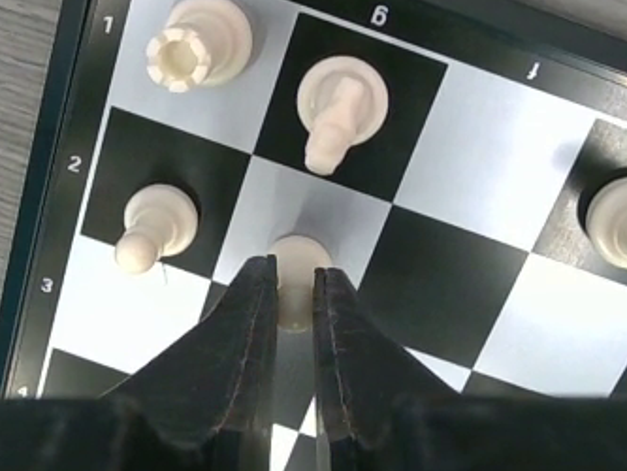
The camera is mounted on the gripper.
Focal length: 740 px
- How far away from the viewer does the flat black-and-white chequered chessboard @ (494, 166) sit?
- ~6.0 inches
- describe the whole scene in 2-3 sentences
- The view looks down on the corner of a chequered board with a dark border marked with white characters, resting on a grey wood-grain surface. Cream chess pieces stand on some squares, including a rook in the corner, and one piece at the right is cut off by the frame. Two dark gripper fingers reach in from the bottom and meet around a piece near the middle.
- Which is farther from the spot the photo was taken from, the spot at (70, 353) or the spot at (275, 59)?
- the spot at (70, 353)
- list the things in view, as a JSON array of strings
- ["chessboard", "cream rook", "cream pawn", "cream knight-like chess piece", "cream chess piece between the gripper fingers", "cream chess piece cut off at the right edge", "dark gripper fingers", "grey wood-grain surface"]
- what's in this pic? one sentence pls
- A dark two-fingered gripper is over a black-and-white chessboard, with a cream chess piece between its fingertips and a few other cream pieces around it.
